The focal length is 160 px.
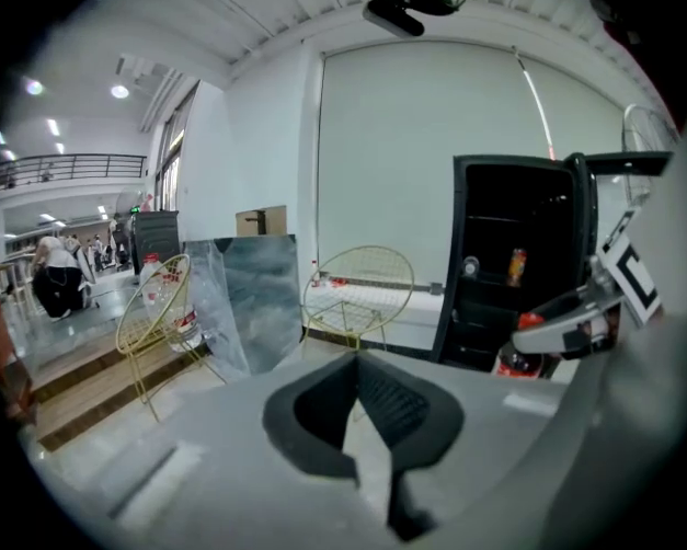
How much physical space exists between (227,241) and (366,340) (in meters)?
1.011

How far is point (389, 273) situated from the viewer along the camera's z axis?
1.142 metres

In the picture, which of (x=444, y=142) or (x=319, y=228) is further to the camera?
(x=319, y=228)

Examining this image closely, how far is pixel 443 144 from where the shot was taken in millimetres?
760

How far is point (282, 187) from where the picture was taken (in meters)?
1.032

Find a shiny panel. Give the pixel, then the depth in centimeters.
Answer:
(256,294), 81.1 centimeters

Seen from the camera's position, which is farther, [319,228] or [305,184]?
[319,228]

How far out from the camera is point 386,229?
3.466 feet

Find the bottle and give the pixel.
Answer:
[521,364]

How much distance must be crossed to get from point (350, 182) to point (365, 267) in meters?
0.625

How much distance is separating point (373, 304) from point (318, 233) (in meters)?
0.675

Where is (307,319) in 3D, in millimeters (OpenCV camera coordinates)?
(-280, 344, 1242)

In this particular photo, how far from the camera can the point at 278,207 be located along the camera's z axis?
1059mm

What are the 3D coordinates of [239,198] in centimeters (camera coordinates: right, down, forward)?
(-89.8, -64.4, 121.0)

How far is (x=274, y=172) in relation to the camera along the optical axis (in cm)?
102.8

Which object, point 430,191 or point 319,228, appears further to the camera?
point 319,228

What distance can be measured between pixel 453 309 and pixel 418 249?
2.088ft

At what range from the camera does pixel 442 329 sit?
1.593ft

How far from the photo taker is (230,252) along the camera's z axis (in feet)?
2.128
